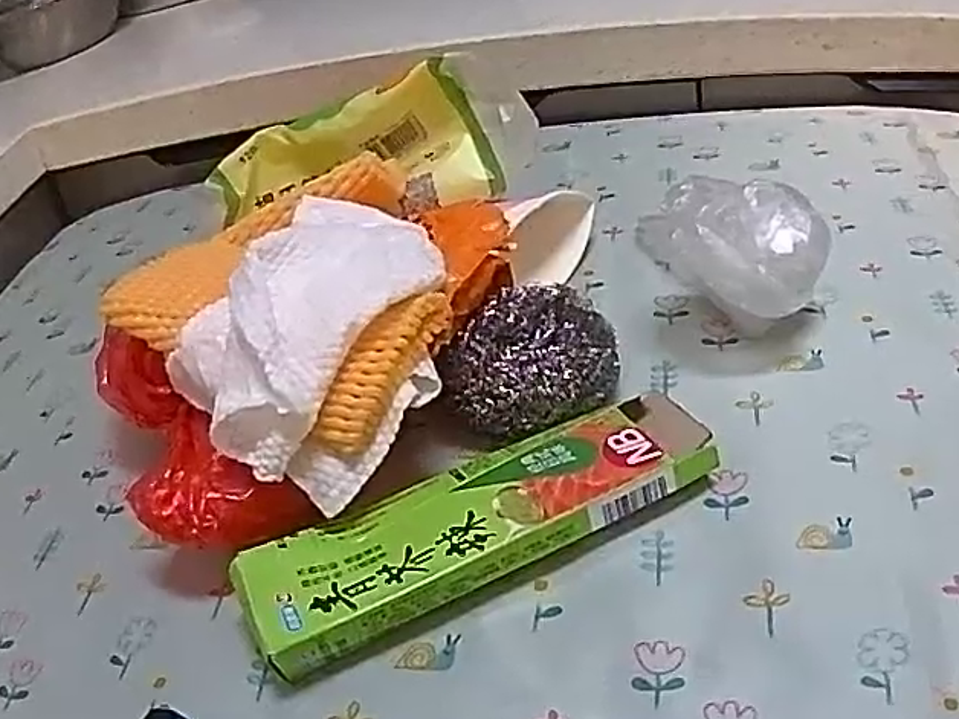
To set a cup down as far from the white paper towel located at [306, 332] as possible, which side of the image should it go on, left or right?
Right
Hit the white paper towel located at [306, 332] from its right side, as seen in the image: would it move toward the picture's middle?
No
